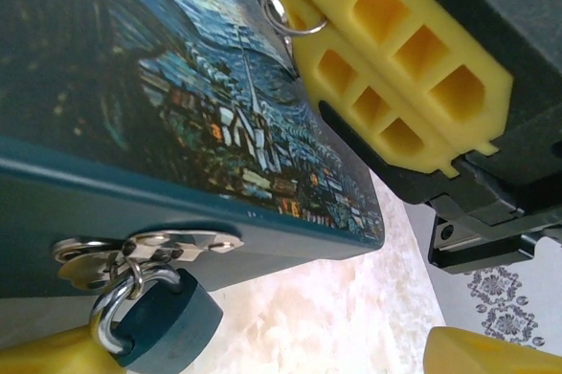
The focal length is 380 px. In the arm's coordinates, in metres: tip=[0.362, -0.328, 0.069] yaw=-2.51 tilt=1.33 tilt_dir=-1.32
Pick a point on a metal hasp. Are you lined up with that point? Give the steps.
Metal hasp: at (150, 246)
Going straight down, the gripper lands at: (136, 373)
Error right in the picture ≈ -0.047 m, after correcting for the viewing angle (in raw pixels, the point is right of the landing spot)
Error up in the picture ≈ 0.001 m
Picture right, in the arm's axes = (cos(yaw), sin(yaw)) = (cos(-2.51), sin(-2.51)) = (-0.807, -0.590)
Picture up, in the arm's axes = (-sin(yaw), cos(yaw)) = (0.590, -0.807)
Move = error right × picture right + error up × picture up = -0.047 × (-0.807, -0.590) + 0.001 × (0.590, -0.807) = (0.039, 0.027) m
Goal = tip + move = (0.362, -0.328) + (0.039, 0.027) = (0.401, -0.301) m
Distance to move = √(0.039² + 0.027²) = 0.047 m
Lined up (within 0.02 m)? 0.047 ≥ 0.02, so no
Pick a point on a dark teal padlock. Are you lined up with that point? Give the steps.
Dark teal padlock: at (166, 328)
Going straight down, the gripper lands at: (136, 373)
Error right in the picture ≈ -0.027 m, after correcting for the viewing angle (in raw pixels, the point is right of the landing spot)
Error up in the picture ≈ -0.003 m
Picture right, in the arm's axes = (cos(yaw), sin(yaw)) = (cos(-2.51), sin(-2.51)) = (-0.807, -0.590)
Picture up, in the arm's axes = (-sin(yaw), cos(yaw)) = (0.590, -0.807)
Move = error right × picture right + error up × picture up = -0.027 × (-0.807, -0.590) + (-0.003) × (0.590, -0.807) = (0.020, 0.018) m
Goal = tip + move = (0.362, -0.328) + (0.020, 0.018) = (0.382, -0.310) m
Distance to move = √(0.020² + 0.018²) = 0.027 m
Lined up (within 0.02 m)? 0.027 ≥ 0.02, so no
